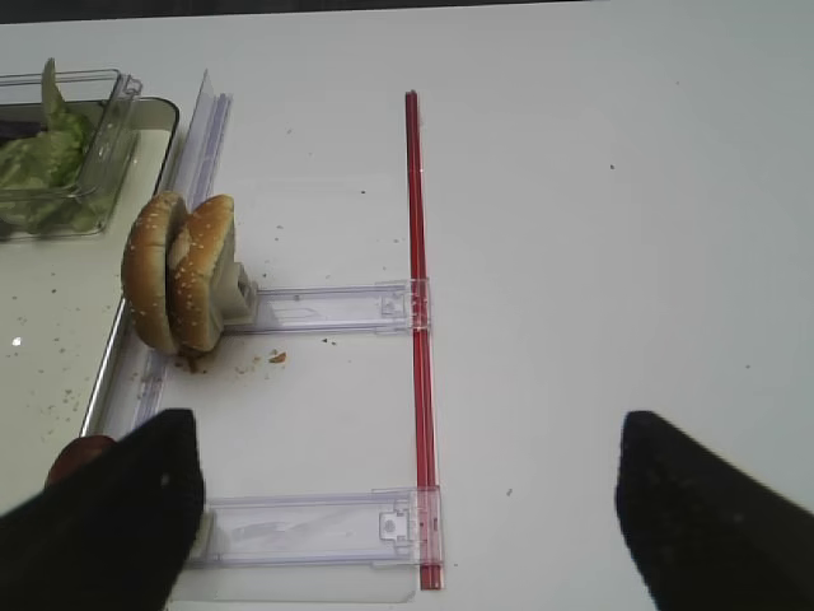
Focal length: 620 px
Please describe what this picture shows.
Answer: The picture shows a white work surface with sesame-seeded bread standing in a clear plastic rack with red strips, beside a tray and a clear container of leafy greens, with dark gripper fingers at the lower edges.
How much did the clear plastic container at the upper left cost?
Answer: The price of the container cannot be determined from the photo.
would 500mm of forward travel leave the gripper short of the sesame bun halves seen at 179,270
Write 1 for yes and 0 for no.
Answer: 0
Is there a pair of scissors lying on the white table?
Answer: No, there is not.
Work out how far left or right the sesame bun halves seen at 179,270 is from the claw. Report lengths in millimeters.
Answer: 116mm left
